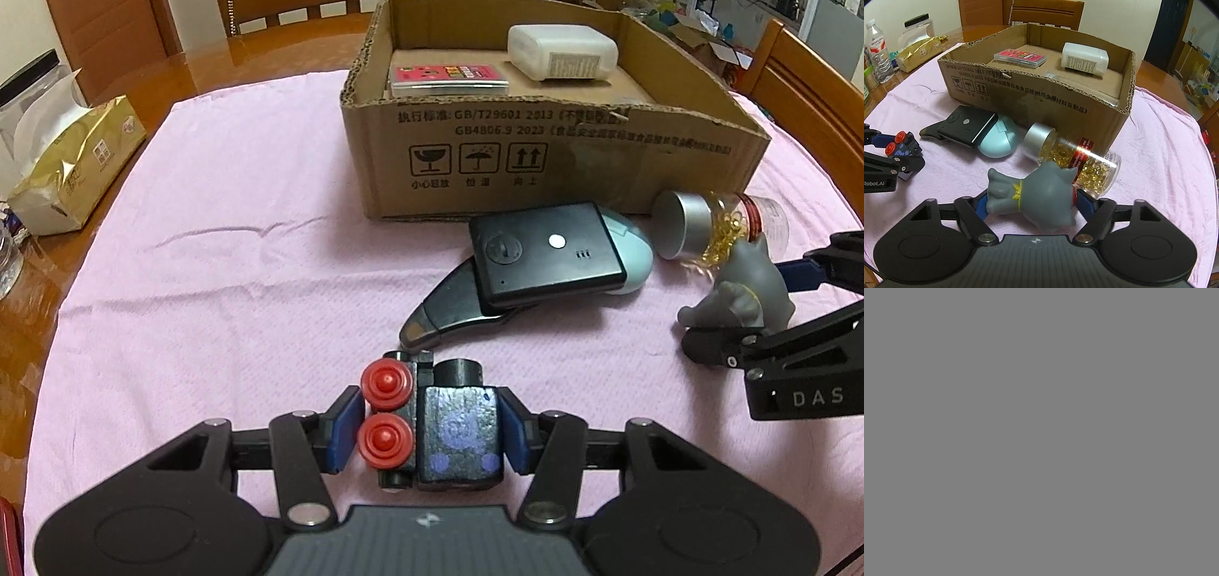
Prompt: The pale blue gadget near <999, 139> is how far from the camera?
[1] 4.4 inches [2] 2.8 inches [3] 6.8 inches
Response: 3

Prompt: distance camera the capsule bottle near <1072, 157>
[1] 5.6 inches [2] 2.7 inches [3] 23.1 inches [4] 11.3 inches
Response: 1

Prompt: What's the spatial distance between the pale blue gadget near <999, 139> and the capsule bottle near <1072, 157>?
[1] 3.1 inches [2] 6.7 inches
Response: 1

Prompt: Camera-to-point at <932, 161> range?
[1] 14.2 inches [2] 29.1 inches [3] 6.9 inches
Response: 3

